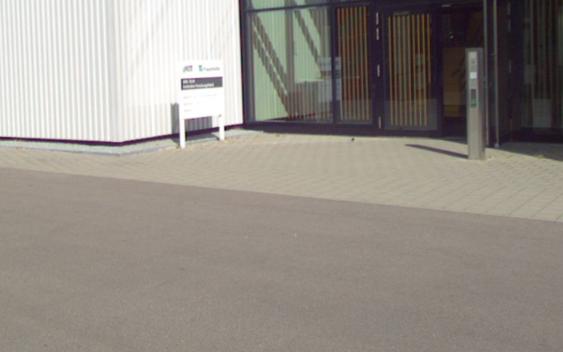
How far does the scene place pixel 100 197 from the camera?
849 cm

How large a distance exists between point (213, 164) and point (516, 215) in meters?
4.99

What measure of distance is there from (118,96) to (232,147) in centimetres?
229

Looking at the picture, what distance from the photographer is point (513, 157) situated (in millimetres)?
11079

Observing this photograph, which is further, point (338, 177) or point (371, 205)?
point (338, 177)

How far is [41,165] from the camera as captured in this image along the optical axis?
440 inches

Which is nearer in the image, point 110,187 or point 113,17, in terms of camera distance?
point 110,187

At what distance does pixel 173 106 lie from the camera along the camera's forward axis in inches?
533

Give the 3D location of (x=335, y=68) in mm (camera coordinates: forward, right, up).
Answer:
(17244, 1233, 2453)

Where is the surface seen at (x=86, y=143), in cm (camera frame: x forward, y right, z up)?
(1276, -353, 55)

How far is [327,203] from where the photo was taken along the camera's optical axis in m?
7.80

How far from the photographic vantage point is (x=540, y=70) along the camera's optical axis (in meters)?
12.5

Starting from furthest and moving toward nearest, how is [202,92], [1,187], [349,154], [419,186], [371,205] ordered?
[202,92], [349,154], [1,187], [419,186], [371,205]

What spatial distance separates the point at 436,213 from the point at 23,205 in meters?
4.51

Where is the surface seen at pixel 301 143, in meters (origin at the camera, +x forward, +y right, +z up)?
(13.63, 0.33, 0.60)

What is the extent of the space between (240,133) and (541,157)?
255 inches

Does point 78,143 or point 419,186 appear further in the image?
point 78,143

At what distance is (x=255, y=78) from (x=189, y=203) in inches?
327

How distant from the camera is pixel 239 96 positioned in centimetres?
1539

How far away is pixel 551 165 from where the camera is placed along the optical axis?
1008 centimetres

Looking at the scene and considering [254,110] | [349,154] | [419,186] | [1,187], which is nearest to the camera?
[419,186]

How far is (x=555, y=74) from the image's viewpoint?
12355 millimetres

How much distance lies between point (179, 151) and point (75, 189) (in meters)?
3.77
